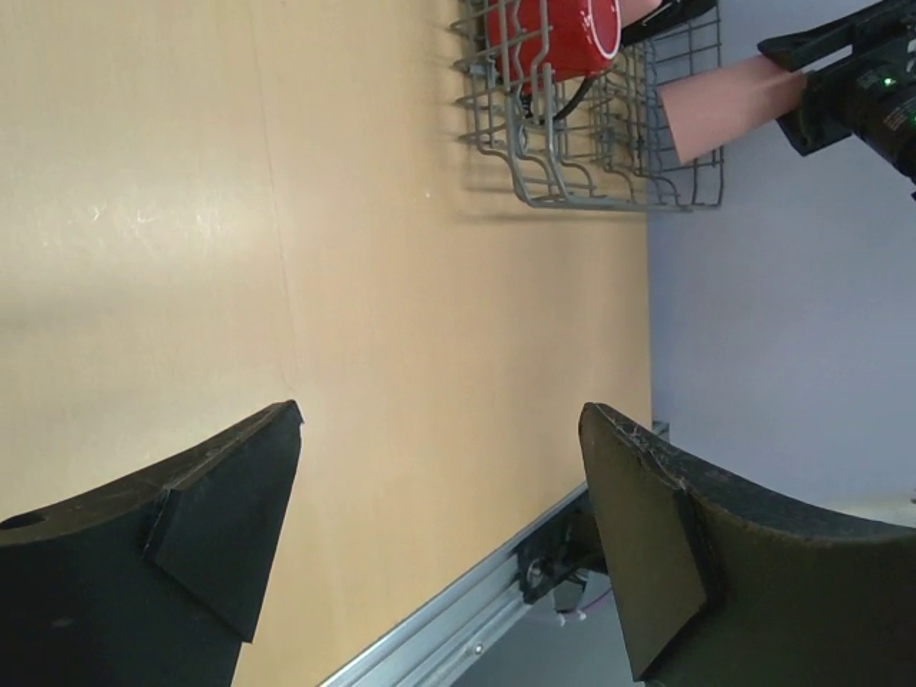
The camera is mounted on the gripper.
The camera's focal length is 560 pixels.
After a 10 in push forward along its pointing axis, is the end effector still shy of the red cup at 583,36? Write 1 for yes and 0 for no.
1
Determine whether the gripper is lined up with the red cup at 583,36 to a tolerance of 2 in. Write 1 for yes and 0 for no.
0
